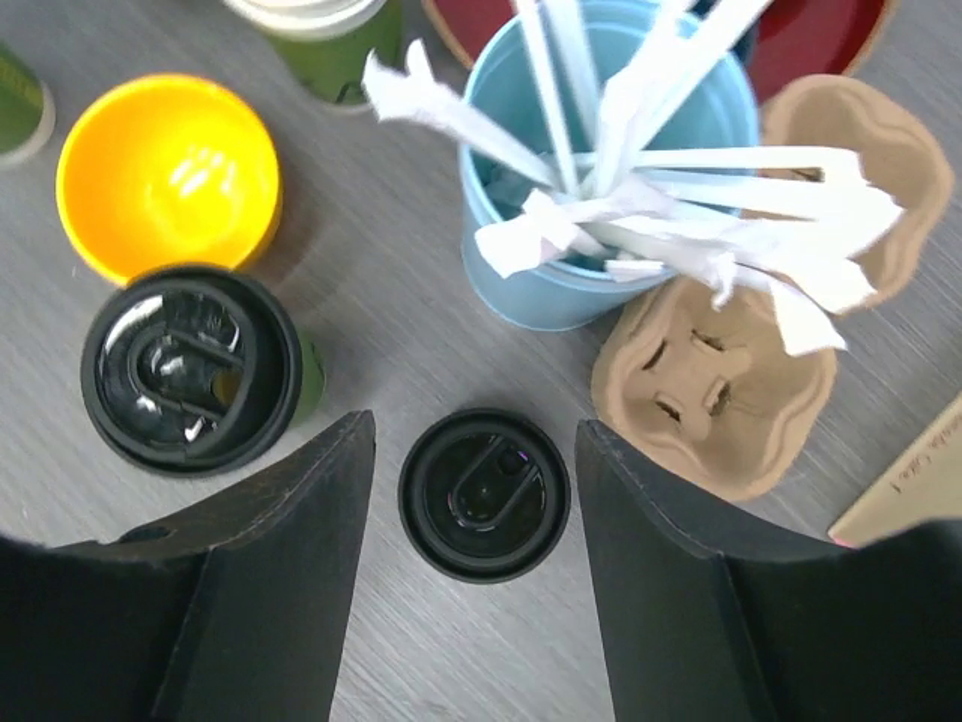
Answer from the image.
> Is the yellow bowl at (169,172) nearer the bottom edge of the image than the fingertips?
No.
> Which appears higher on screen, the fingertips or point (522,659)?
The fingertips are higher in the shot.
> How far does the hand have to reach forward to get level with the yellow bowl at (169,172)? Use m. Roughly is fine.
The yellow bowl at (169,172) is 0.21 m ahead.
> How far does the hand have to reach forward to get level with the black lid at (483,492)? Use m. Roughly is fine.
The black lid at (483,492) is 0.06 m ahead.
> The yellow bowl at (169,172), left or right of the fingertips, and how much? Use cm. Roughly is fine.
18 cm to the left or so.
